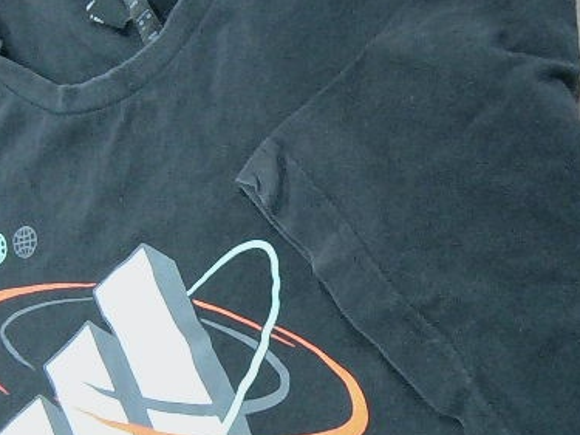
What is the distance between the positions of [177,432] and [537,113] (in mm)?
216

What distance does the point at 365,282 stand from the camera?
0.920 feet

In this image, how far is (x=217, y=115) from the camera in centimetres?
34.8

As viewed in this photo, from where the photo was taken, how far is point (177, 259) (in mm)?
350

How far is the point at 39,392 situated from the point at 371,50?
245mm

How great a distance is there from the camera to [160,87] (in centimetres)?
36.5

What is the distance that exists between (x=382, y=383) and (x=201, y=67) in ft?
0.573

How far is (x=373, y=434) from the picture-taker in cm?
28.7

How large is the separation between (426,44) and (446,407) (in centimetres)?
14.3

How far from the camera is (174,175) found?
357 mm

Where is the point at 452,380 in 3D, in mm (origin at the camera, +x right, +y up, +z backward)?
(60, -60, -257)

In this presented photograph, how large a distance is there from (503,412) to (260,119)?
0.559 feet

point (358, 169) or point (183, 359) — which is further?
point (183, 359)

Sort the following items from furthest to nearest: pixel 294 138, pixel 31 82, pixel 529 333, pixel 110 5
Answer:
pixel 31 82 → pixel 110 5 → pixel 294 138 → pixel 529 333

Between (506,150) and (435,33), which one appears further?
(435,33)

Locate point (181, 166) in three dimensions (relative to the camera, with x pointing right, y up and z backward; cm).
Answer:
(-5.2, 2.5, -35.6)

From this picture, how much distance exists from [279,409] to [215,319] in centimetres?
5.3

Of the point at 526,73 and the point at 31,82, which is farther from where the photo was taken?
the point at 31,82

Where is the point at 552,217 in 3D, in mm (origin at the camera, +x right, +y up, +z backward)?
(92, 0, -246)

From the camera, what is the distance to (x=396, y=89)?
29.7 centimetres

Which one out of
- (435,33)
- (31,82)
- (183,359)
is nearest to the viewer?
(435,33)

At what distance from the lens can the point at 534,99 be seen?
0.823 ft

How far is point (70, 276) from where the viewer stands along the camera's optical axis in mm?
383
